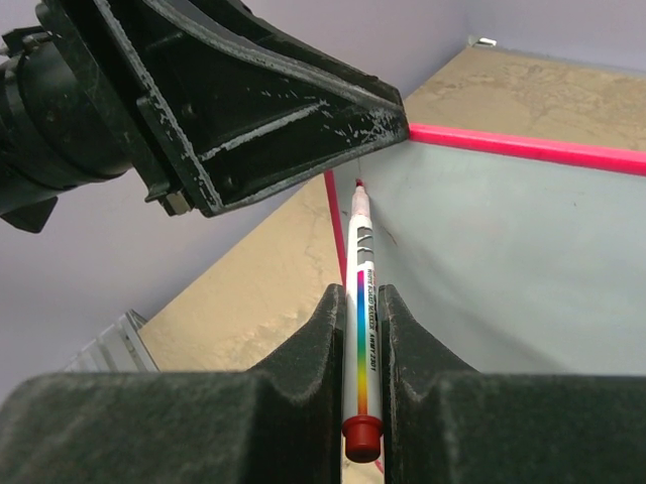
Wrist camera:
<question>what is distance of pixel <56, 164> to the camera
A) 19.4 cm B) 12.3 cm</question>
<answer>A</answer>
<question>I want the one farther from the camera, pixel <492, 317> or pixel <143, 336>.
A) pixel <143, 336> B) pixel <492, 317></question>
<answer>A</answer>
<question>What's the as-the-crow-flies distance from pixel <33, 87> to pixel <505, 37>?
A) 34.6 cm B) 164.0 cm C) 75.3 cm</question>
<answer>C</answer>
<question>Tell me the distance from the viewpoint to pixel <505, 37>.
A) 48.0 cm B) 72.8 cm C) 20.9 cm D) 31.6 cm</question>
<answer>B</answer>
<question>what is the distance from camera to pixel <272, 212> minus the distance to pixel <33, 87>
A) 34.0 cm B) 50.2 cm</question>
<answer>B</answer>
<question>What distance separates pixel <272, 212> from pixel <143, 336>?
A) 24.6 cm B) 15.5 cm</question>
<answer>A</answer>
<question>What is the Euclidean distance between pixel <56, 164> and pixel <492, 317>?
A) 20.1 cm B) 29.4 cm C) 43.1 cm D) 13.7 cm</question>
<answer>A</answer>
